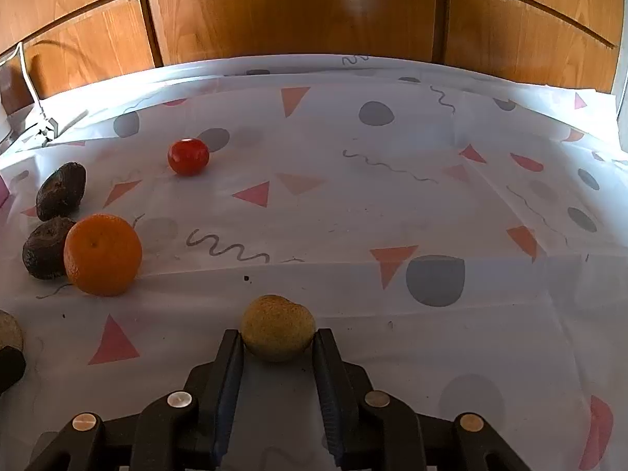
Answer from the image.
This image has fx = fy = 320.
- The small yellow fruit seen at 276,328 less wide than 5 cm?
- yes
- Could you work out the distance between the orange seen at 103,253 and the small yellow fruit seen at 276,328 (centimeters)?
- 8.5 cm
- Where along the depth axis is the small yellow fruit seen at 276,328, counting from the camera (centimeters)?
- 11.1 cm
